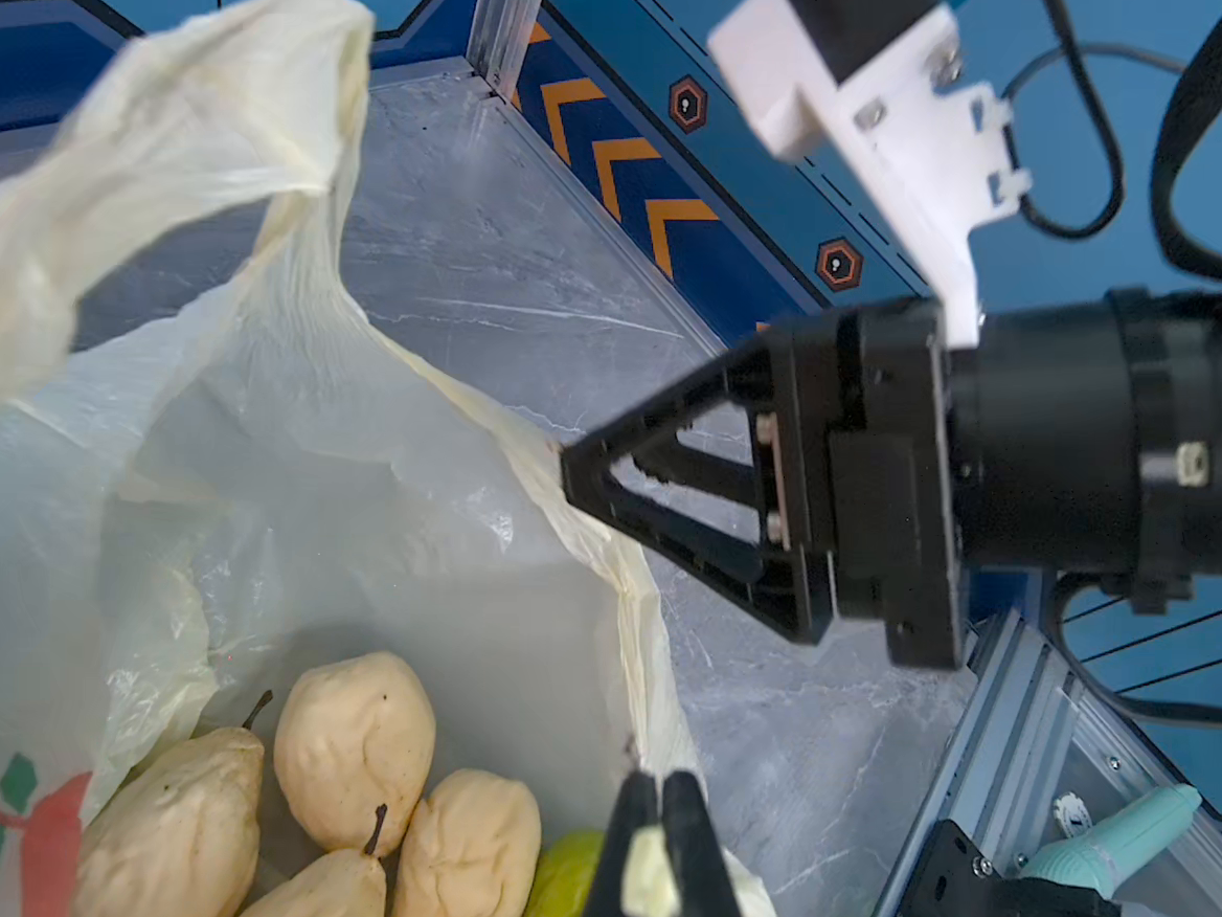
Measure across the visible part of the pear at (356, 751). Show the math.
True span ≈ 6.3 cm
Edge pixels: (274, 744), (432, 758)
Apparent span = √((432 - 274)² + (758 - 744)²) = 159 px
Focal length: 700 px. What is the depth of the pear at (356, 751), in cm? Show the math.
Depth = focal length · true span / apparent span = 700 · 6.3 / 159 = 27.7 cm
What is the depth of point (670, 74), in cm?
64.3
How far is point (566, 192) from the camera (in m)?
0.67
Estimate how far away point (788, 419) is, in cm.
16.0
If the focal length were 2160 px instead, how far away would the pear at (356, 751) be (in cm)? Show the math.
Depth = focal length · true span / apparent span = 2160 · 6.3 / 159 = 85.6 cm
